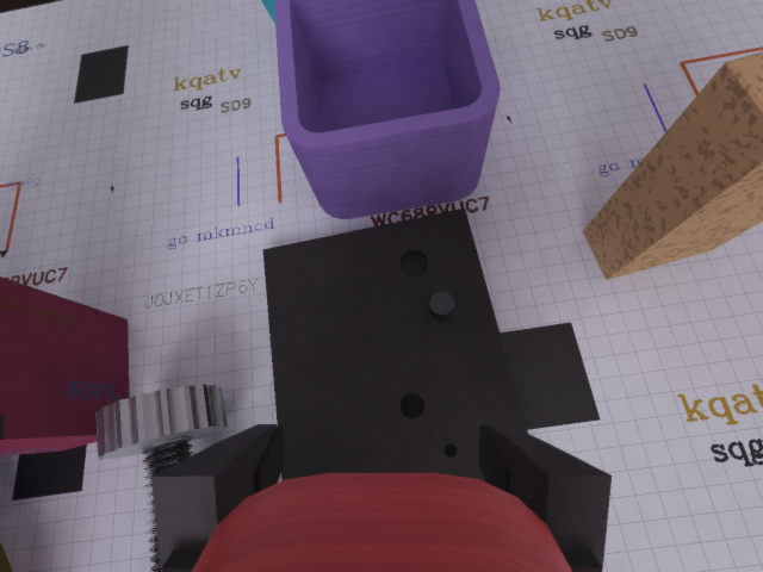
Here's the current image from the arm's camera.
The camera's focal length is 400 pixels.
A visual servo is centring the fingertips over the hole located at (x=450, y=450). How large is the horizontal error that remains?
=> approx. 2.7 cm
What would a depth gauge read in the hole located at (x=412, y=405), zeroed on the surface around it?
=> approx. 0.7 cm
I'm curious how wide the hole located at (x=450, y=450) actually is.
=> approx. 0.6 cm
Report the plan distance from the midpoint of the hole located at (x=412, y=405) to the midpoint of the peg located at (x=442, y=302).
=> approx. 4.7 cm
